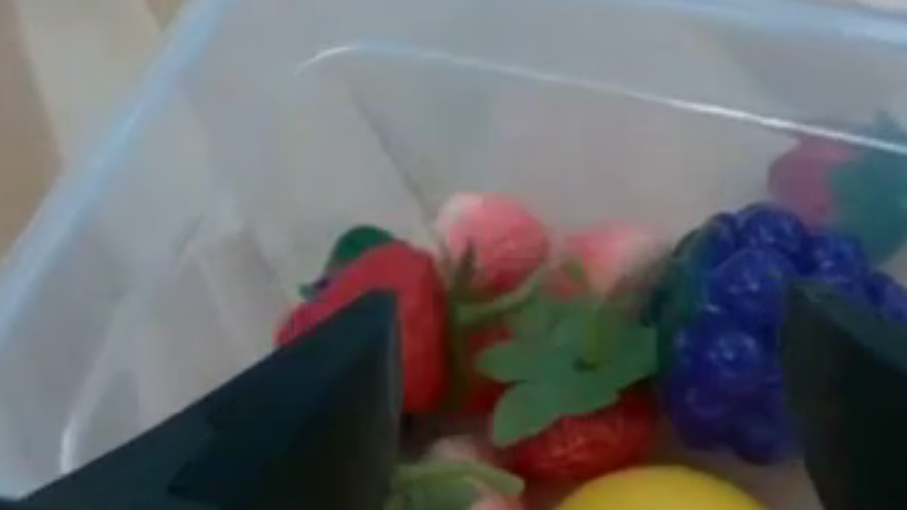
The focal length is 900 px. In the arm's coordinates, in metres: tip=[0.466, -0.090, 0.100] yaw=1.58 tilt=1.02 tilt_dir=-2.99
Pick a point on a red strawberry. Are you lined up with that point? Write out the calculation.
Red strawberry: pixel (594, 444)
Going straight down, the gripper lands at: (638, 478)
Gap right in the picture ≈ -0.008 m
Gap up in the picture ≈ 0.008 m
Picture right, in the arm's axes = (cos(yaw), sin(yaw)) = (cos(1.58), sin(1.58)) = (-0.009, 1.000)
Picture up, in the arm's axes = (-sin(yaw), cos(yaw)) = (-1.000, -0.009)
Move = gap right * picture right + gap up * picture up = -0.008 * (-0.009, 1.000) + 0.008 * (-1.000, -0.009) = (-0.008, -0.008) m
Goal = tip + move = (0.466, -0.090) + (-0.008, -0.008) = (0.458, -0.098) m
Distance to move = sqrt((-0.008)^2 + (-0.008)^2) = 0.011 m
Lined up (within 0.02 m)? 0.011 < 0.02, so yes
